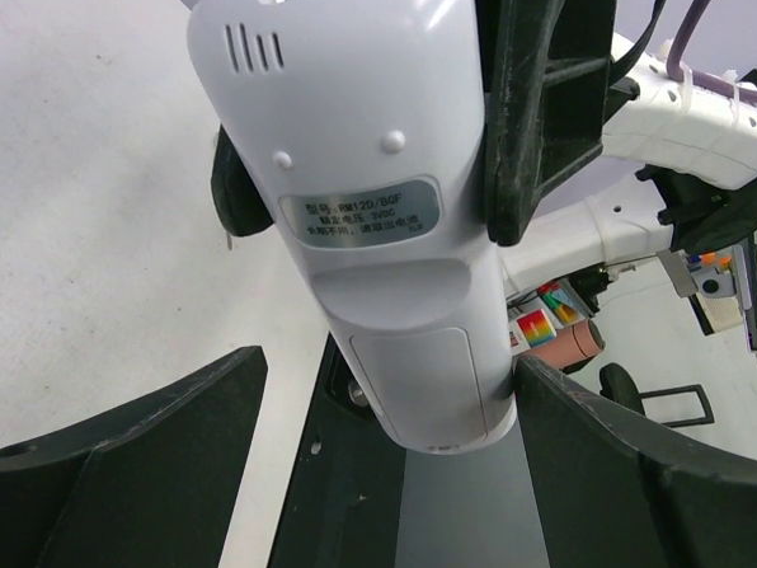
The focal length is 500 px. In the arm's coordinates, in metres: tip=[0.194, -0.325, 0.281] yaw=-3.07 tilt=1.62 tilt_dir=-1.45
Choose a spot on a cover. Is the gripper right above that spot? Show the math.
Cover: at (426, 376)
Going straight down, the gripper lands at: (50, 543)
Gap right in the picture ~ -0.010 m, ignoring height (the point only appears right of the landing spot because of the viewpoint)
Gap up in the picture ~ -0.021 m, ignoring height (the point only appears above the landing spot because of the viewpoint)
Picture right, in the arm's axes = (cos(yaw), sin(yaw)) = (cos(-3.07), sin(-3.07)) = (-0.997, -0.072)
Picture up, in the arm's axes = (-sin(yaw), cos(yaw)) = (0.072, -0.997)
Move = gap right * picture right + gap up * picture up = -0.010 * (-0.997, -0.072) + (-0.021) * (0.072, -0.997) = (0.008, 0.022) m
Target = tip + move = (0.194, -0.325) + (0.008, 0.022) = (0.202, -0.303) m
Distance to move = sqrt(0.008**2 + 0.022**2) = 0.023 m
Lined up (within 0.02 m)? 0.023 >= 0.02, so no
